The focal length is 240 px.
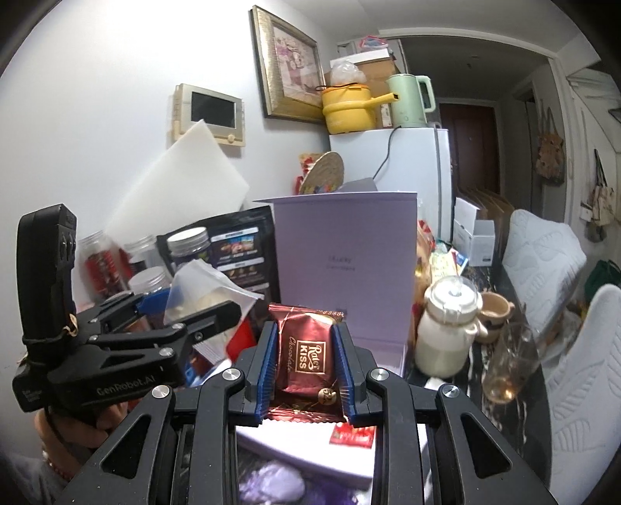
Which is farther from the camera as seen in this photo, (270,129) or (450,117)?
(450,117)

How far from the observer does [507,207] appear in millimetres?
766

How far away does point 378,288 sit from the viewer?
335 mm

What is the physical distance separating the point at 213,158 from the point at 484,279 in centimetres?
80.3

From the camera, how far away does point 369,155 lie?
87.9 centimetres

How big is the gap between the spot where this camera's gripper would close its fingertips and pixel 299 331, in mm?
18

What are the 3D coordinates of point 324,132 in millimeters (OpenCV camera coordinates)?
(92, -647, 1038)

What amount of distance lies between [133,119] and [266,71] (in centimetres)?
47.2

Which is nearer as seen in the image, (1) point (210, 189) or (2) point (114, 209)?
(2) point (114, 209)

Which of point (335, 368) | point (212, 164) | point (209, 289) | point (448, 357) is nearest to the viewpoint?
point (335, 368)

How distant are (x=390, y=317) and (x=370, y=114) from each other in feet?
2.809

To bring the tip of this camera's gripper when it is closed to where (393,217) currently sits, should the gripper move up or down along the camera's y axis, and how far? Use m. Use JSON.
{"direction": "up", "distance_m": 0.100}

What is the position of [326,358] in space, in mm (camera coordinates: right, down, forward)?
(10, 43, 104)

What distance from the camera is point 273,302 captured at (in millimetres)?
443

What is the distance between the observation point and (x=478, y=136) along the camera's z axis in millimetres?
2417

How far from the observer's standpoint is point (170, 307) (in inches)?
7.22

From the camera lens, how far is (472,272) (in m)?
0.592

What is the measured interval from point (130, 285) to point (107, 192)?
0.738 ft

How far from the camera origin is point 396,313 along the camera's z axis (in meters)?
0.332

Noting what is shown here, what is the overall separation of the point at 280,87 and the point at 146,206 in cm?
59.2

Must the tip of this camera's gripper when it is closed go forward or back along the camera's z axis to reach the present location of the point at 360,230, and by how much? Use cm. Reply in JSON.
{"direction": "forward", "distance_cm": 19.4}

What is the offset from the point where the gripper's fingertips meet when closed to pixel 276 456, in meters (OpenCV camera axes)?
(-0.036, 0.198, 0.094)

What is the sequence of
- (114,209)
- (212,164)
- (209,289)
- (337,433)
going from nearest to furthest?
1. (209,289)
2. (337,433)
3. (114,209)
4. (212,164)

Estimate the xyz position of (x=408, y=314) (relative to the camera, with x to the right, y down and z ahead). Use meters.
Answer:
(0.152, 0.073, 0.325)

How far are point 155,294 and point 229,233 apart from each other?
0.779 feet

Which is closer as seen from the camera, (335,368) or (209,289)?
(335,368)

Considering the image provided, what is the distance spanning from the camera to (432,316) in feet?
0.993
